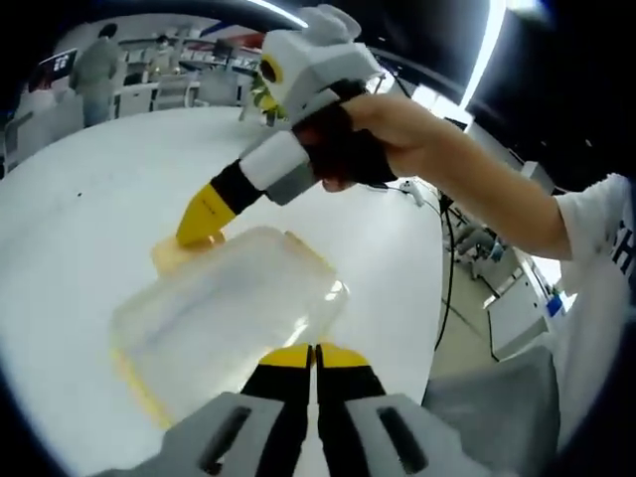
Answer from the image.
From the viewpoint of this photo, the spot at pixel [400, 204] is 647 millimeters away.
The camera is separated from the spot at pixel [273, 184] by 107 millimeters.
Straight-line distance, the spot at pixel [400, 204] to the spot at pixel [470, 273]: 2630 millimeters.
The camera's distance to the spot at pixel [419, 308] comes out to 305 millimeters.
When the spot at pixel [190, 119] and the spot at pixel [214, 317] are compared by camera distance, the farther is the spot at pixel [190, 119].
